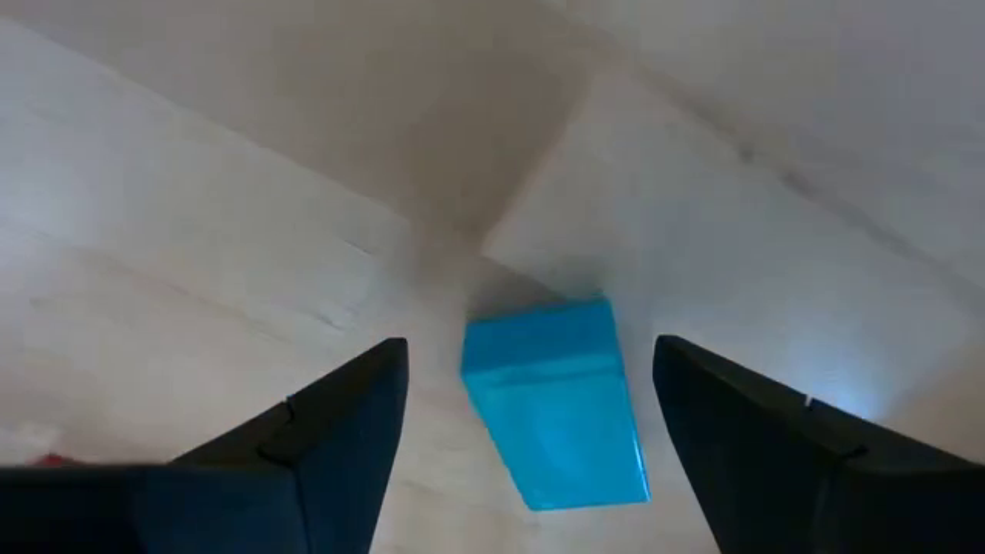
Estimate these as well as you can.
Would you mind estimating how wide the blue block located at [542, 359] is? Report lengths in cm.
3.2
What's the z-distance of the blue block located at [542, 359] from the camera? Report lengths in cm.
10.4
